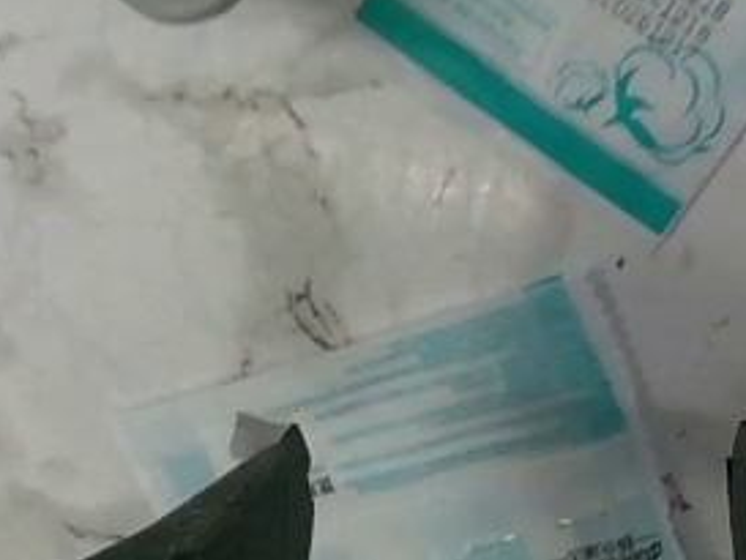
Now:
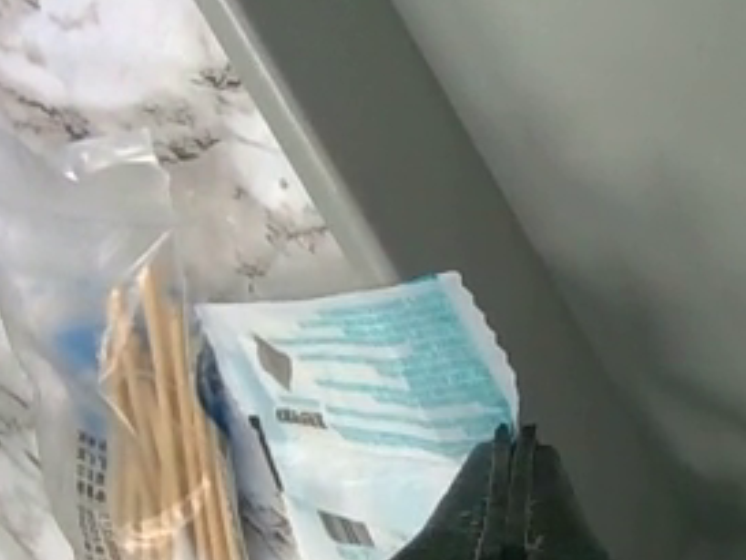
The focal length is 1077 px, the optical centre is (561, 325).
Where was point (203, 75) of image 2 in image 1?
out of view
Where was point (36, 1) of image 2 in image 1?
out of view
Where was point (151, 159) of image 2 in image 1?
out of view
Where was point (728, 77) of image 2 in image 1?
out of view
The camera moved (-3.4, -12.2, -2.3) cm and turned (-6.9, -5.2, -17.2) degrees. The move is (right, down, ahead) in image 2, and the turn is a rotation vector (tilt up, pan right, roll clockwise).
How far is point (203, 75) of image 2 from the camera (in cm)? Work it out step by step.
Match in image 1: out of view, so can't triangulate
Depth by eye ≈ 20.2 cm
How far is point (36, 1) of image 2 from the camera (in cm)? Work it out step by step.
Match in image 1: out of view, so can't triangulate
Depth by eye ≈ 21.5 cm
